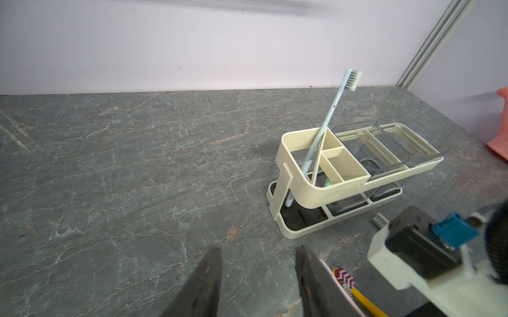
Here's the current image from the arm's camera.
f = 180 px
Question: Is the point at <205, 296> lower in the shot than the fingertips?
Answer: Yes.

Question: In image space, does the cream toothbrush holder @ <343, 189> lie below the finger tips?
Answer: No.

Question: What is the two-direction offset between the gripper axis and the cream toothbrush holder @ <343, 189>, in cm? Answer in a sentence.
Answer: To center the cream toothbrush holder @ <343, 189> on the tool axis, the gripper moves 8.9 centimeters right and 2.2 centimeters down.

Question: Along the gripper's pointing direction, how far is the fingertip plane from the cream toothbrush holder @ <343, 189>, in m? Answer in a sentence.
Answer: The forward offset of the cream toothbrush holder @ <343, 189> from the gripper's fingertips along the gripper's axis is 0.085 meters.

